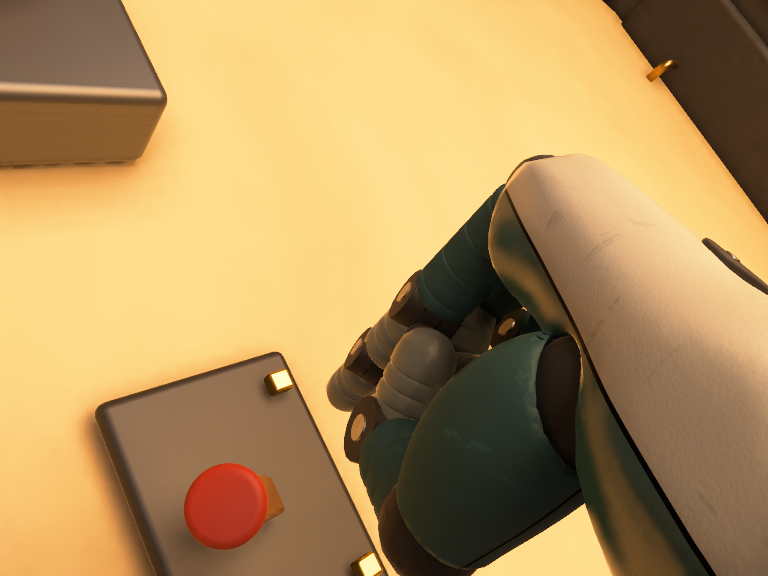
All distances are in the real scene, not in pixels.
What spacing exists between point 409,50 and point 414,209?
0.236 metres

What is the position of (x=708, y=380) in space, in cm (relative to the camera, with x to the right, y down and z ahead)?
(3.9, 1.1, 7.5)

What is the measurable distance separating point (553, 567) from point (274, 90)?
0.414 metres

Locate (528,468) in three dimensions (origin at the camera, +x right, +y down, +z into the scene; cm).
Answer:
(2.2, 2.8, 9.7)

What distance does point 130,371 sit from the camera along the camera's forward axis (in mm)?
326

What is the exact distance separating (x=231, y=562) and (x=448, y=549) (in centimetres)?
21.4

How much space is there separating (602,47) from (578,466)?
114.7cm

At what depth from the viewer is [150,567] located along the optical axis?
28.6cm

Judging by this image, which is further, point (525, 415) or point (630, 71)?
point (630, 71)

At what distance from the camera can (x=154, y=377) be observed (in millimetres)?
332

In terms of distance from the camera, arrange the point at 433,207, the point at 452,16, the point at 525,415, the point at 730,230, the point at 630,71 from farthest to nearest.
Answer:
1. the point at 630,71
2. the point at 730,230
3. the point at 452,16
4. the point at 433,207
5. the point at 525,415

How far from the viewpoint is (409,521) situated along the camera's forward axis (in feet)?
0.382

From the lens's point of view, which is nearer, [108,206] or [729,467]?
[729,467]

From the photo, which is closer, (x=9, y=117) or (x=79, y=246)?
(x=9, y=117)

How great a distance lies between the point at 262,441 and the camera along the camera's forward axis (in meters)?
0.332

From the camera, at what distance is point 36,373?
0.984ft

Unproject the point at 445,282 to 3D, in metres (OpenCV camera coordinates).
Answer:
(0.015, -0.001, 0.155)

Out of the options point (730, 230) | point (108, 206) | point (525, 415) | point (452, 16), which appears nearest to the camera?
point (525, 415)

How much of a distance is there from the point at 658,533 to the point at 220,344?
1.046ft

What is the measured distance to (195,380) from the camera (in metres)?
0.328

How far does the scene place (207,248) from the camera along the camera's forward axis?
39.4 cm

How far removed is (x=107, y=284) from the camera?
0.343 m

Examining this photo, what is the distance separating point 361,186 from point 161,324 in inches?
8.68
